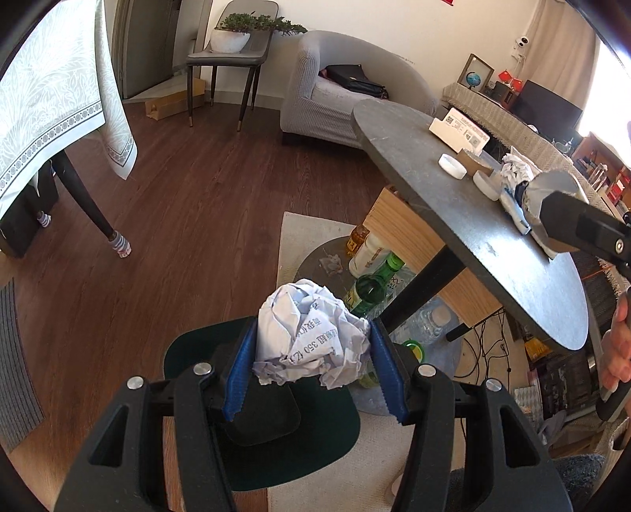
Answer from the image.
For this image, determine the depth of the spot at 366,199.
about 41 in
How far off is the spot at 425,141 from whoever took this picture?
about 10 in
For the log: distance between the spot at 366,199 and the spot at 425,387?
about 41 in
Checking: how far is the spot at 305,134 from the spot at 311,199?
about 15 in
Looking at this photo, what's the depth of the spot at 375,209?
about 14 in
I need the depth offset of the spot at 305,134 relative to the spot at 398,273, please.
about 25 in
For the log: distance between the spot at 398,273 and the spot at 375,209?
about 5 in
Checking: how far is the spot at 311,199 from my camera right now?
about 37 in
